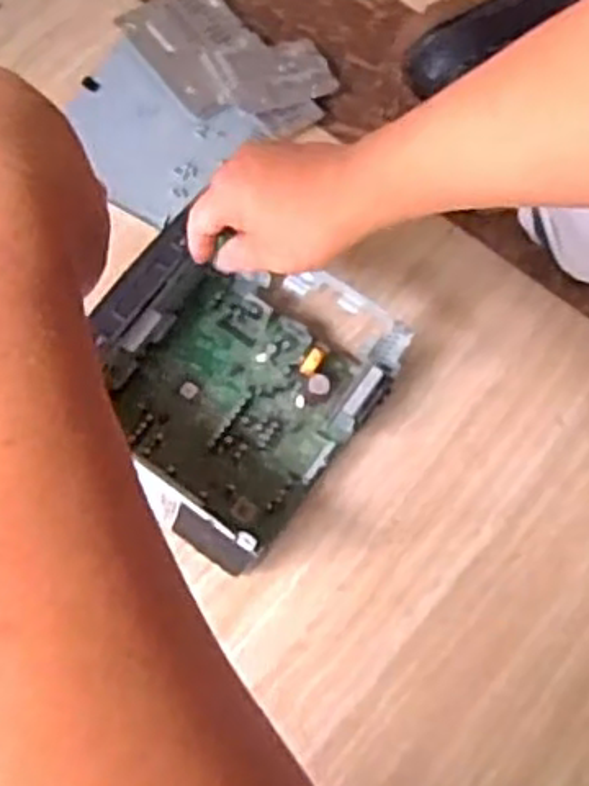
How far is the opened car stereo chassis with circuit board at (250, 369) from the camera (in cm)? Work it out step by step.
Edge pixels: (342, 281), (157, 517)
Physical size: about 20.2 cm
Size in the image = sqrt((342 - 157)^2 + (517 - 281)^2) = 300 px
Focal length: about 980 px
Depth = focal length * physical size / size in the image = 980 * 20.2 / 300 = 66.0 cm
